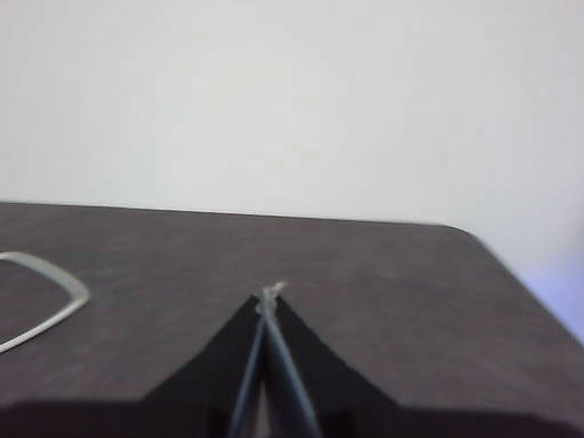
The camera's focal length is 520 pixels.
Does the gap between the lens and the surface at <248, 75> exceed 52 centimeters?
yes

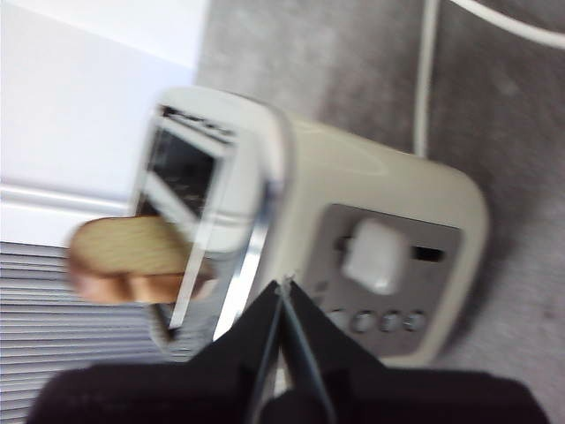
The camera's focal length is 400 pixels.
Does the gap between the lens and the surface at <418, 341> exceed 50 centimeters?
no

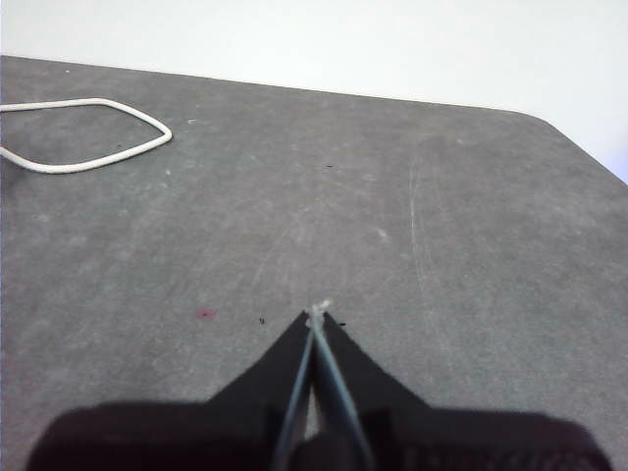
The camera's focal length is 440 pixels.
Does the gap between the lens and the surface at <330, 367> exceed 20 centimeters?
no

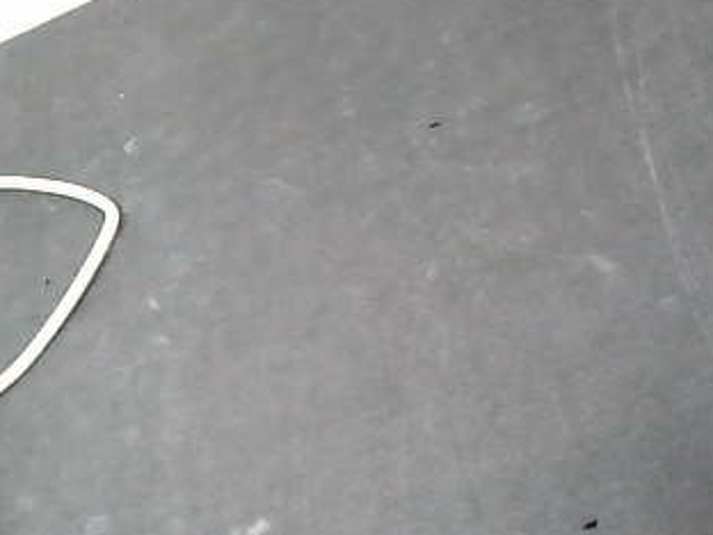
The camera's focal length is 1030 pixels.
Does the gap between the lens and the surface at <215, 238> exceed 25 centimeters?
yes

